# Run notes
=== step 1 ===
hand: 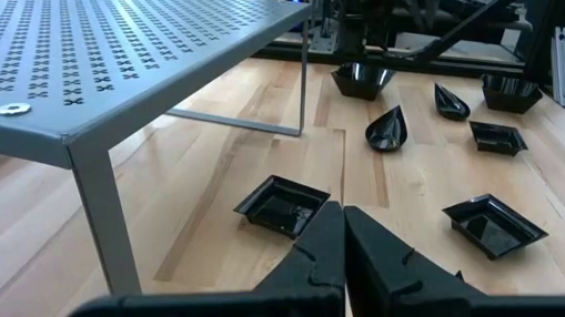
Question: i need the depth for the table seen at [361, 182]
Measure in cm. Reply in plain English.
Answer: The distance between the lens and the table seen at [361, 182] is 37.7 cm.

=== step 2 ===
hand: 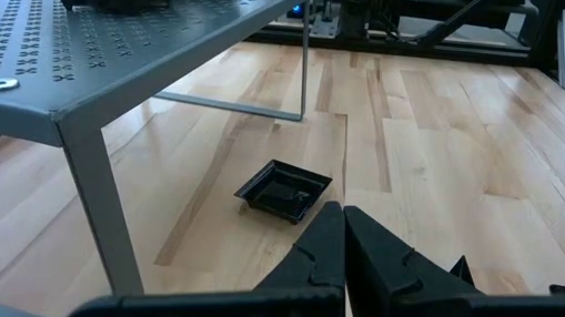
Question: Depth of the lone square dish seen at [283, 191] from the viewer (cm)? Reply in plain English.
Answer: Looking through the camera, the lone square dish seen at [283, 191] is about 32.2 cm away.

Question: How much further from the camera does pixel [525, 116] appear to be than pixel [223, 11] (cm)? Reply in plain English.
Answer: The offset in depth of pixel [525, 116] relative to pixel [223, 11] is 24.3 cm.

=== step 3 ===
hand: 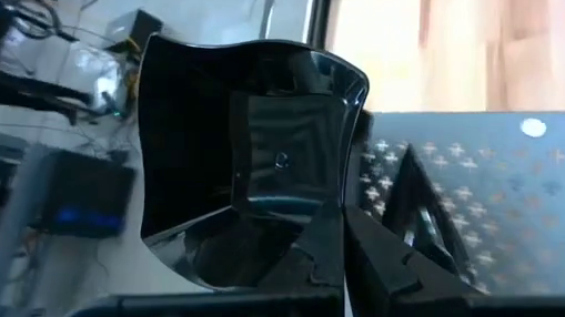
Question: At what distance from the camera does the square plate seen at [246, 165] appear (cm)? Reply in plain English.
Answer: Seen from the camera, the square plate seen at [246, 165] lies at a depth of 16.8 cm.

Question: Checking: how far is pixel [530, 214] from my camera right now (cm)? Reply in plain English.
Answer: The image puts pixel [530, 214] at a depth of 16.8 cm.

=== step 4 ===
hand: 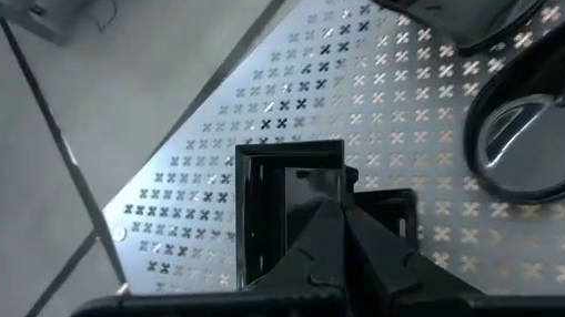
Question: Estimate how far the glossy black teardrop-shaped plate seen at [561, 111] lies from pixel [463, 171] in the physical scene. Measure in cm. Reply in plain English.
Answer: Pixel [463, 171] and the glossy black teardrop-shaped plate seen at [561, 111] are 5.1 cm apart.

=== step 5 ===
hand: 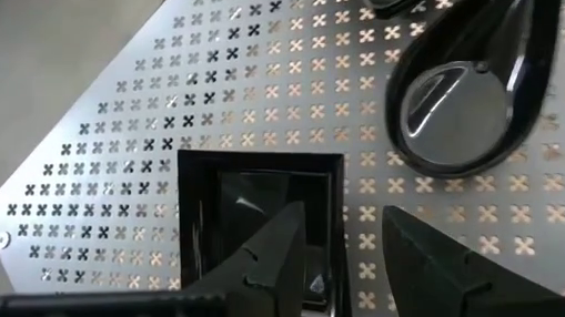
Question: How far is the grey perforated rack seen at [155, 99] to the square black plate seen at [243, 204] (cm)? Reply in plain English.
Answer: The distance of the grey perforated rack seen at [155, 99] from the square black plate seen at [243, 204] is about 11.7 cm.

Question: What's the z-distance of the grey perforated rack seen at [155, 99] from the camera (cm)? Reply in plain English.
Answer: The grey perforated rack seen at [155, 99] lies at roughly 23.1 cm from the camera.

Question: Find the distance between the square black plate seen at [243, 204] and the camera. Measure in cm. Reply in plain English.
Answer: The depth at the square black plate seen at [243, 204] is 14.9 cm.

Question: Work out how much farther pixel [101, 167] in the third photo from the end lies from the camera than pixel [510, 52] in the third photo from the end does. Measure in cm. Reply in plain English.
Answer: Relative to pixel [510, 52] in the third photo from the end, pixel [101, 167] in the third photo from the end is further back by 208.4 cm.

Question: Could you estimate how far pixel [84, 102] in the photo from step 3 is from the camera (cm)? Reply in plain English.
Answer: In camera coordinates, pixel [84, 102] in the photo from step 3 has a depth of 291.4 cm.

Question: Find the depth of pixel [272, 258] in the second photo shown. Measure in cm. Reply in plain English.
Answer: The depth at pixel [272, 258] in the second photo shown is 26.7 cm.

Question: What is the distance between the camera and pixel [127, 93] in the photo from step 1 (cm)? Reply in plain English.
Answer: From the lens, pixel [127, 93] in the photo from step 1 is about 15.4 cm away.

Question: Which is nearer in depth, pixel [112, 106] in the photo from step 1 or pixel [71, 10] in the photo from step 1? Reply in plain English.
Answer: Between pixel [112, 106] in the photo from step 1 and pixel [71, 10] in the photo from step 1, the one more in the foreground is pixel [112, 106] in the photo from step 1.

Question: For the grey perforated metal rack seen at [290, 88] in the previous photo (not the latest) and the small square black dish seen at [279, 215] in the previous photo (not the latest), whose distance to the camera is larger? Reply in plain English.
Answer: Between the small square black dish seen at [279, 215] in the previous photo (not the latest) and the grey perforated metal rack seen at [290, 88] in the previous photo (not the latest), the one that lies farther from the camera is the grey perforated metal rack.

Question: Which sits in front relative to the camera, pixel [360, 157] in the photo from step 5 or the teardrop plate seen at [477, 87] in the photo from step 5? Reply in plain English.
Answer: When pixel [360, 157] in the photo from step 5 and the teardrop plate seen at [477, 87] in the photo from step 5 are compared by distance to the camera, the closer is the teardrop plate seen at [477, 87] in the photo from step 5.

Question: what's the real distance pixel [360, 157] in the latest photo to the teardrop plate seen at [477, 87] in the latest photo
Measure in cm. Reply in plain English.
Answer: From pixel [360, 157] in the latest photo to the teardrop plate seen at [477, 87] in the latest photo it is 6.2 cm.

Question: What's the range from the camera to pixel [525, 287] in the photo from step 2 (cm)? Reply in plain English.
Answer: The distance between the lens and pixel [525, 287] in the photo from step 2 is 24.2 cm.

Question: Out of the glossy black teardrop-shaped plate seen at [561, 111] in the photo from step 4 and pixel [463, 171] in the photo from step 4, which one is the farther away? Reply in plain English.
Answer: Of the glossy black teardrop-shaped plate seen at [561, 111] in the photo from step 4 and pixel [463, 171] in the photo from step 4, the camera is farther from pixel [463, 171] in the photo from step 4.

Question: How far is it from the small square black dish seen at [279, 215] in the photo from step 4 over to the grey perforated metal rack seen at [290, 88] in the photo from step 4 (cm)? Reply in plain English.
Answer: Between the small square black dish seen at [279, 215] in the photo from step 4 and the grey perforated metal rack seen at [290, 88] in the photo from step 4, the distance is 13.1 cm.

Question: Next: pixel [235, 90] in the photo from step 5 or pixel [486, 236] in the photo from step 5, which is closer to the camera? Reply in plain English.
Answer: Pixel [235, 90] in the photo from step 5 and pixel [486, 236] in the photo from step 5 differ in depth, and the closer of them is pixel [486, 236] in the photo from step 5.

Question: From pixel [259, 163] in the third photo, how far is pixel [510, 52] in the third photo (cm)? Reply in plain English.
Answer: Going straight from pixel [259, 163] in the third photo to pixel [510, 52] in the third photo covers 31.5 cm.

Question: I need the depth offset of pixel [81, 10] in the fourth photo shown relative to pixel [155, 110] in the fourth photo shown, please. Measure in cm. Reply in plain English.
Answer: Behind pixel [155, 110] in the fourth photo shown, at a greater camera distance, sits pixel [81, 10] in the fourth photo shown, by 70.4 cm.

